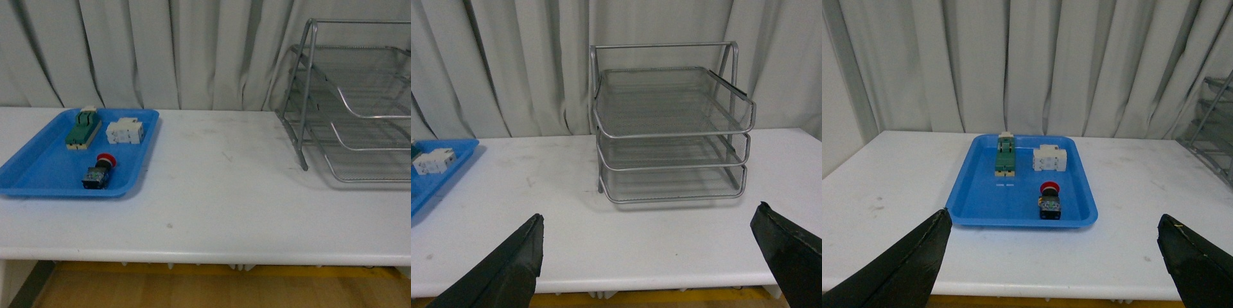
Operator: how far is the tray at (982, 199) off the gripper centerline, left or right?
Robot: 95 millimetres left.
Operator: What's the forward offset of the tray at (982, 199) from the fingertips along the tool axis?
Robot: 316 millimetres from the fingertips.
